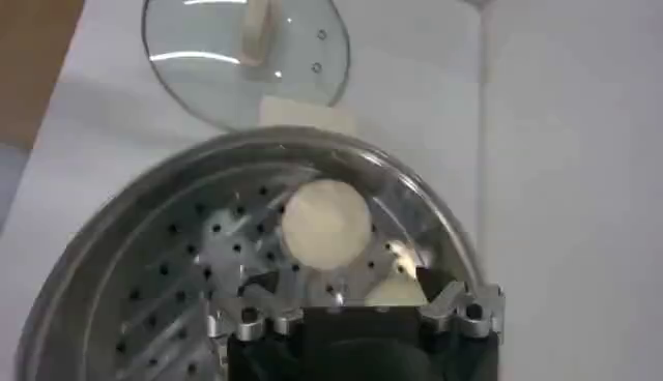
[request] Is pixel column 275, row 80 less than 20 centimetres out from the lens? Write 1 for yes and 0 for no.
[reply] 0
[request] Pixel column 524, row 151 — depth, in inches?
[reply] 19.2 inches
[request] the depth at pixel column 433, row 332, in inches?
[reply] 5.0 inches
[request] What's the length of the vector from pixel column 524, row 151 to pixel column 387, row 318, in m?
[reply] 0.457 metres
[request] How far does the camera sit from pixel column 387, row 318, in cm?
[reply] 12.7 centimetres
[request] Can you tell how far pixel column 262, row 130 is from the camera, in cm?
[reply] 22.4 centimetres
